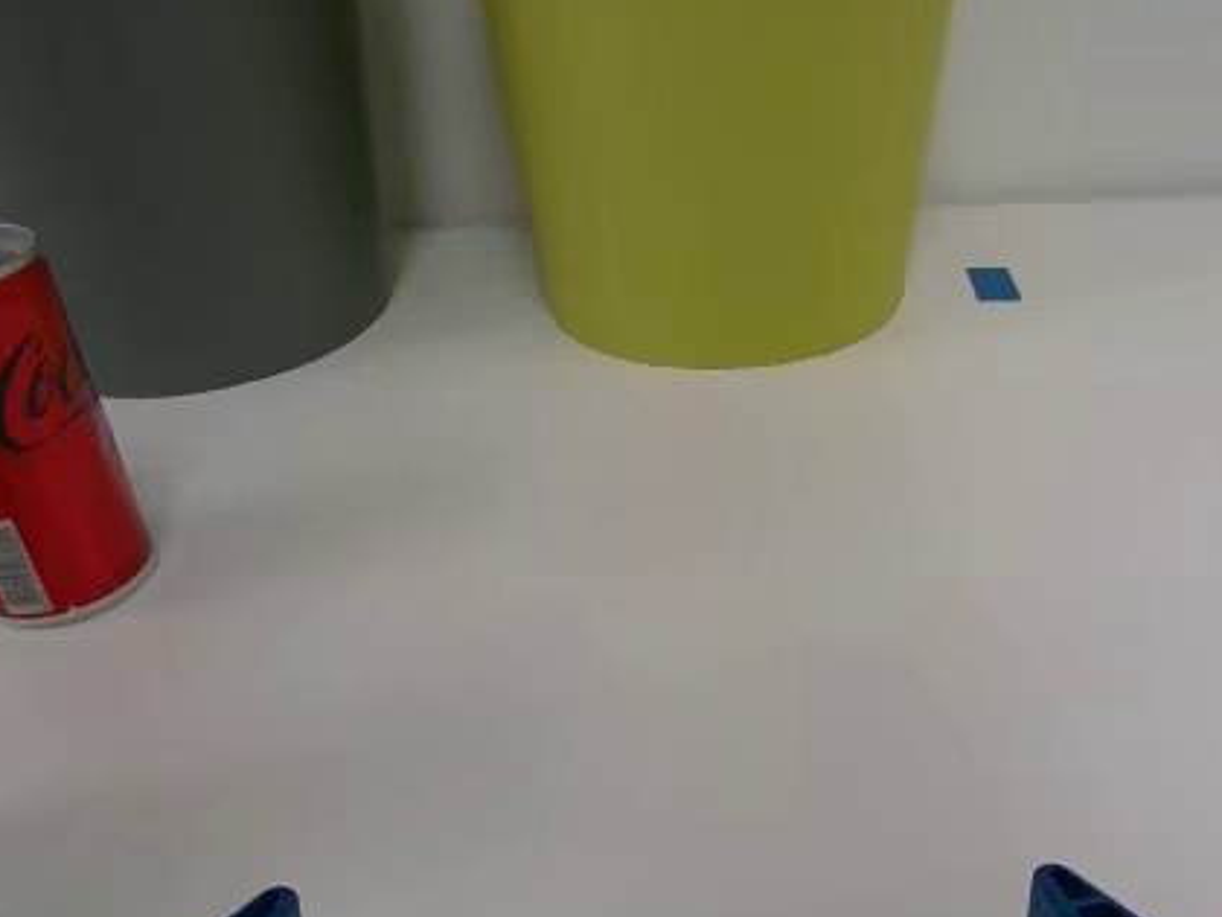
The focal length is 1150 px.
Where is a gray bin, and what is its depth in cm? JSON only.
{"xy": [164, 27], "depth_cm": 37.8}
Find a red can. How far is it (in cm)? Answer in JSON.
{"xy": [48, 429], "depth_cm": 31.0}
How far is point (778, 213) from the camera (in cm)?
41.3
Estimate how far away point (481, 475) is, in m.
0.395
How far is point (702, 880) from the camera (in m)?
0.253
